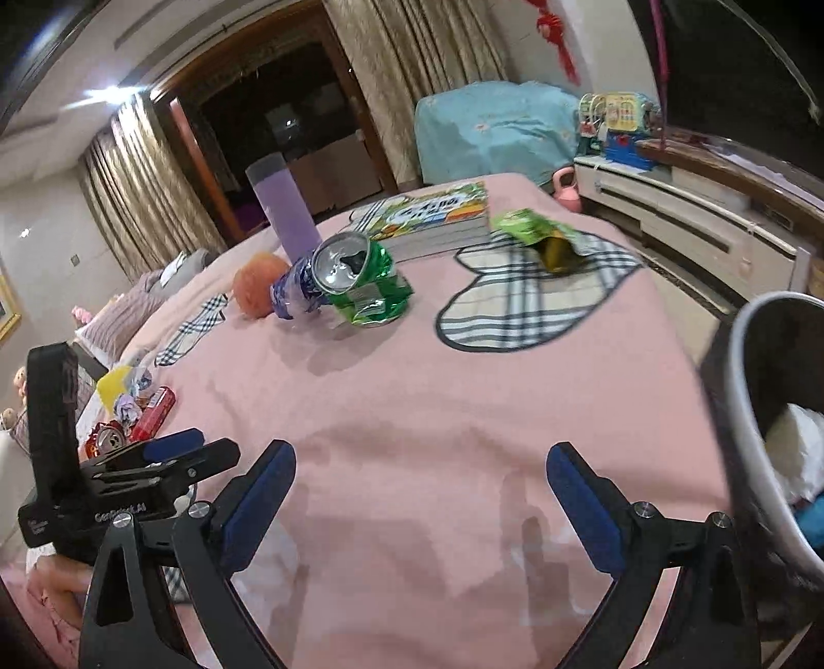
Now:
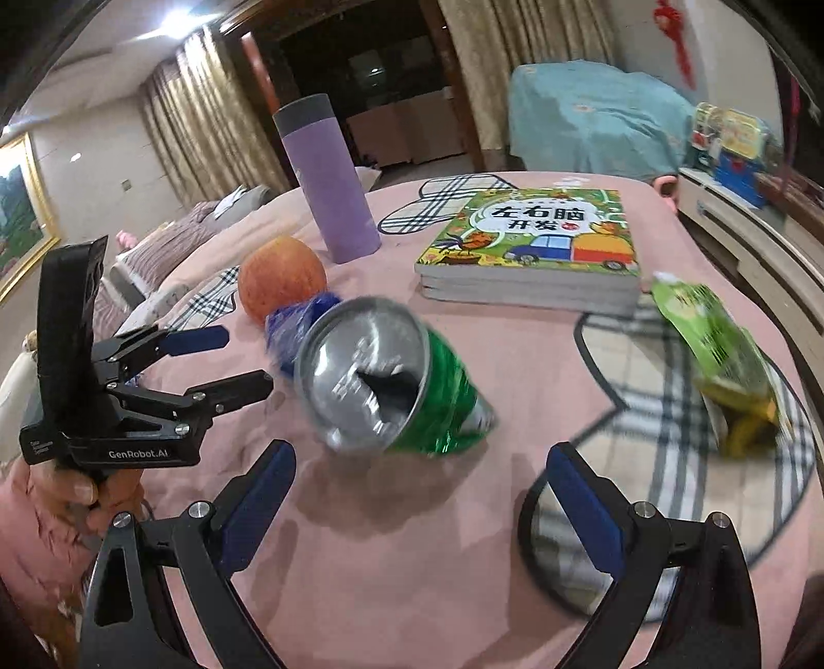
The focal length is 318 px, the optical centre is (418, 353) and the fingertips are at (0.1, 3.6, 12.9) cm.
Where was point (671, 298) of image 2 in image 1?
[504, 219]
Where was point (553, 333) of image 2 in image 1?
[441, 260]
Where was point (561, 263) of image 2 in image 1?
[439, 224]
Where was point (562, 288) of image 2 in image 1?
[443, 236]
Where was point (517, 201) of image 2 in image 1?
[416, 204]
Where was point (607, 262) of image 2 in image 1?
[467, 216]
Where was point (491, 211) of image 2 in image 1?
[399, 213]
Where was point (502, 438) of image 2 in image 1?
[418, 303]
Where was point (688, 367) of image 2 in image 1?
[525, 251]
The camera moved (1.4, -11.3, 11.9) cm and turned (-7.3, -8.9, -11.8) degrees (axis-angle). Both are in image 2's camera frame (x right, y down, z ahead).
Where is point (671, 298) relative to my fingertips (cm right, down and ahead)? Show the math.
Match in image 1: (504, 219)
Lens distortion: significant, but it mostly cancels in the depth
With the camera's turn undone = (504, 219) rotated by (7.3, 8.9, 11.8) degrees = (601, 187)
Parallax in y = 187 − 298 = -111 px
Pixels from centre = 187 − 353 = -166 px
Depth = (focal length × move down − pixels from centre × move ahead) / parallax = (318 × (-11.3) − (-166) × 11.9) / (-111) = (-3593.4 − (-1975.4)) / (-111) = -1618 / (-111) = 14.6 cm
Right of the camera ≈ 15.5 cm
Down from the camera ≈ -3.3 cm
Offset = (right, down, depth) − fingertips = (15.5, -3.3, 14.6) − (0.1, 3.6, 12.9) = (15.4, -6.9, 1.7) cm
Between the fingers? no
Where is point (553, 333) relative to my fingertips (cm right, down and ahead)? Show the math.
Match in image 1: (441, 260)
Lens distortion: small
With the camera's turn undone = (441, 260) rotated by (7.3, 8.9, 11.8) degrees = (518, 223)
Parallax in y = 223 − 333 = -110 px
Pixels from centre = 223 − 353 = -130 px
Depth = (focal length × move down − pixels from centre × move ahead) / parallax = (318 × (-11.3) − (-130) × 11.9) / (-110) = (-3593.4 − (-1547)) / (-110) = -2046.4 / (-110) = 18.6 cm
Right of the camera ≈ 8.4 cm
Down from the camera ≈ -1.2 cm
Offset = (right, down, depth) − fingertips = (8.4, -1.2, 18.6) − (0.1, 3.6, 12.9) = (8.3, -4.8, 5.7) cm
Between the fingers? no
